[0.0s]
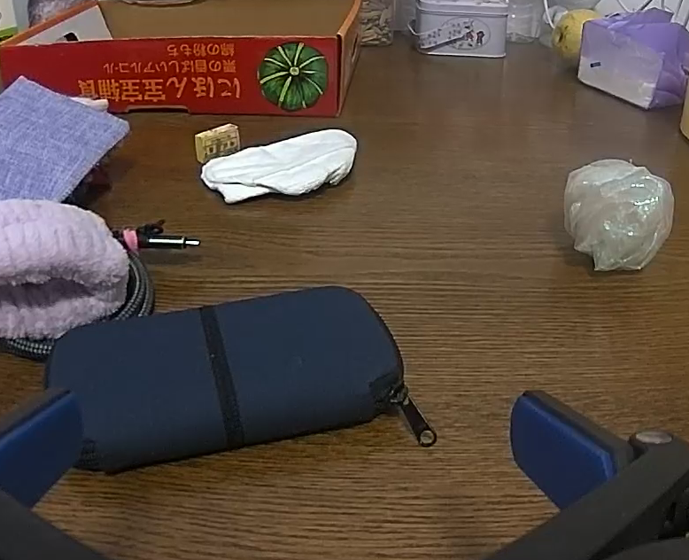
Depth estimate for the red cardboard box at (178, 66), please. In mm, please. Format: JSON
{"result_mm": 522}

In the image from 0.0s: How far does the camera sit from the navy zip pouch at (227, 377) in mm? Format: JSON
{"result_mm": 241}

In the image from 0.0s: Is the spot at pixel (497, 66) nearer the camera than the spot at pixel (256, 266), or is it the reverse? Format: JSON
{"result": "spot at pixel (256, 266)"}

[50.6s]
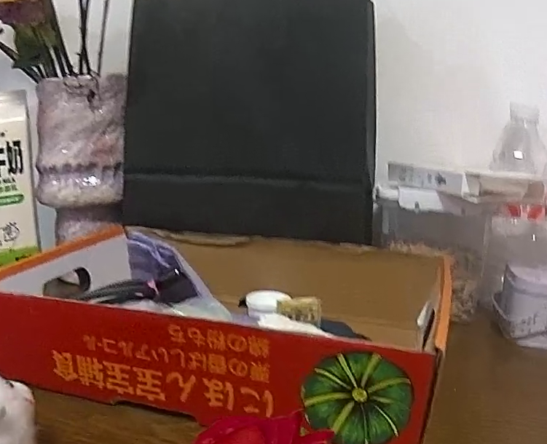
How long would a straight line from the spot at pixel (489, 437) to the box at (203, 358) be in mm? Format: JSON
{"result_mm": 181}

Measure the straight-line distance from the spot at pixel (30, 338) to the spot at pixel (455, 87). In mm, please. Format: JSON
{"result_mm": 488}

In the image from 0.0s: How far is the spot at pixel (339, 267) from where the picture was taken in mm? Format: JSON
{"result_mm": 353}

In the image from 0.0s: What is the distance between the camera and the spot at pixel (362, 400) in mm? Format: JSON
{"result_mm": 247}

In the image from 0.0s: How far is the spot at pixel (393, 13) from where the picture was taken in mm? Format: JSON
{"result_mm": 739}

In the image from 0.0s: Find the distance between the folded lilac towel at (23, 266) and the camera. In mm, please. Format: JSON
{"result_mm": 256}

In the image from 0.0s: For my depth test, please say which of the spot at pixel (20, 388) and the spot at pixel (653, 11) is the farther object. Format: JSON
{"result": "spot at pixel (653, 11)"}

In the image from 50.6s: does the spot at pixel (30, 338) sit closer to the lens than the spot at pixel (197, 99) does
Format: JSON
{"result": true}

